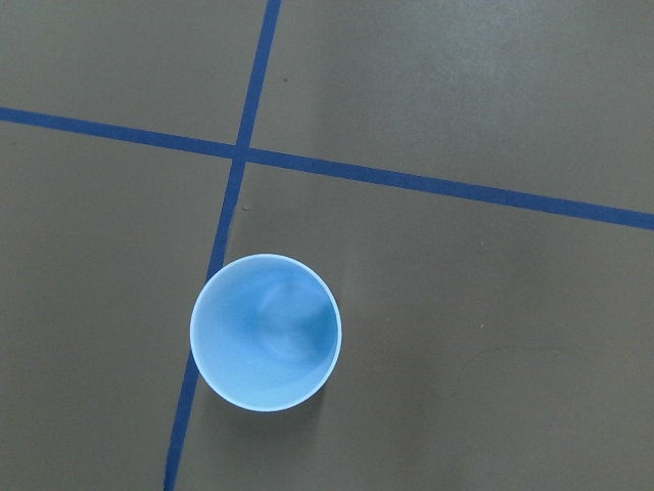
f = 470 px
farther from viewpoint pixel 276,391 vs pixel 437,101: pixel 437,101
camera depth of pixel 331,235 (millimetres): 319
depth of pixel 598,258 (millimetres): 296
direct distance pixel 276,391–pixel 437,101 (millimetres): 212
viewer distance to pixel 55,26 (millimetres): 359
